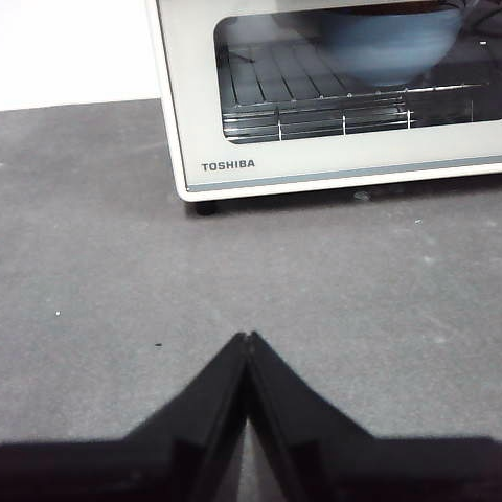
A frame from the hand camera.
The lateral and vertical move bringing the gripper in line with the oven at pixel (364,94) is eighty-six millimetres to the right and fifty-seven millimetres up.
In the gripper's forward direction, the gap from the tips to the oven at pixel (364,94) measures two hundred sixty-five millimetres.
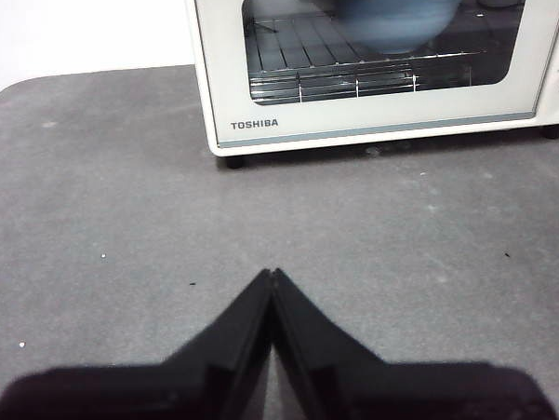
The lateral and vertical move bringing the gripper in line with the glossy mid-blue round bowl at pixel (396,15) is ninety-seven millimetres to the right and eighty-eight millimetres up.
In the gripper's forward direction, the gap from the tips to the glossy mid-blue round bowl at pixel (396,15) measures two hundred fifty-seven millimetres.
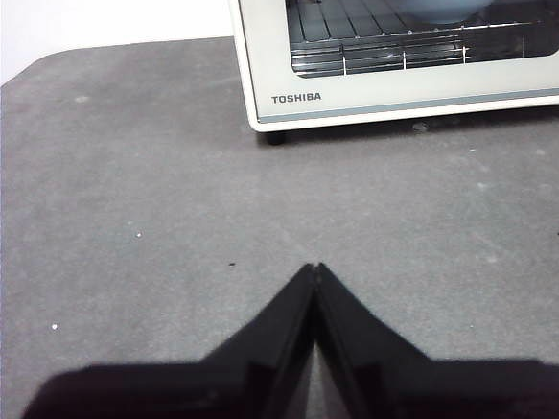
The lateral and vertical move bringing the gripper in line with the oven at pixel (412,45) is seventy-eight millimetres to the right and fifty-seven millimetres up.
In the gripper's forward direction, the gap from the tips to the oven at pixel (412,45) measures two hundred sixty-five millimetres.
